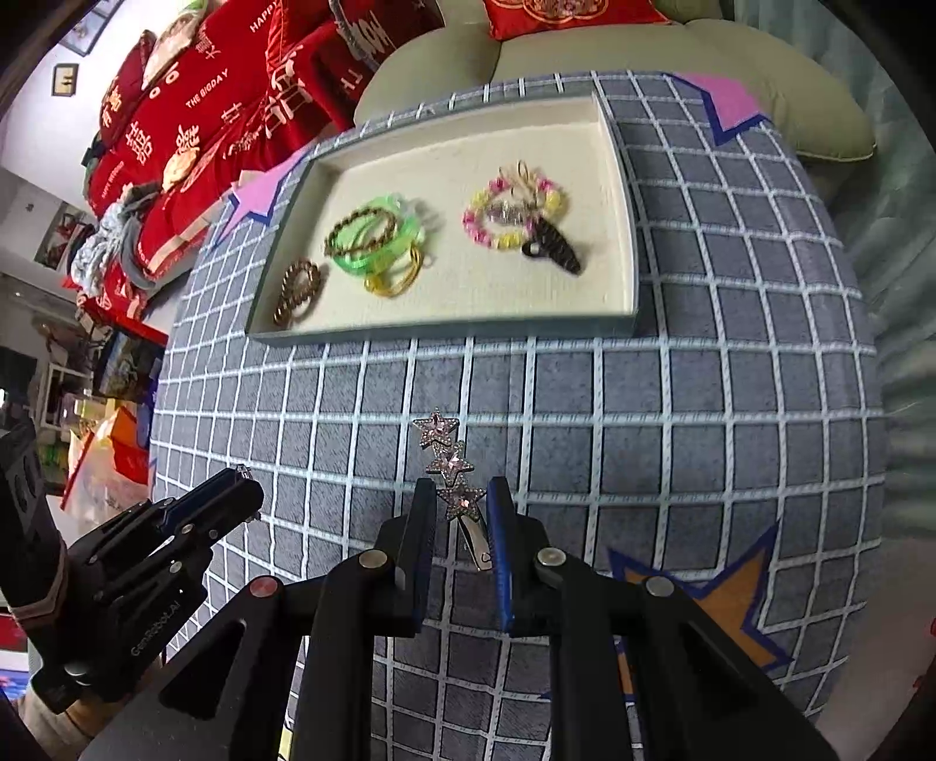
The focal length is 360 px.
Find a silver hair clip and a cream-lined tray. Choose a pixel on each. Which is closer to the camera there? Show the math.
Silver hair clip: pixel (450, 463), depth: about 12.9 cm
Cream-lined tray: pixel (469, 289), depth: about 22.3 cm
Depths: 12.9 < 22.3
Answer: silver hair clip
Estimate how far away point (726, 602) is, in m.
0.132
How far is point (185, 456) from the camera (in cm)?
32.0
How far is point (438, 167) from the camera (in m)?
0.260
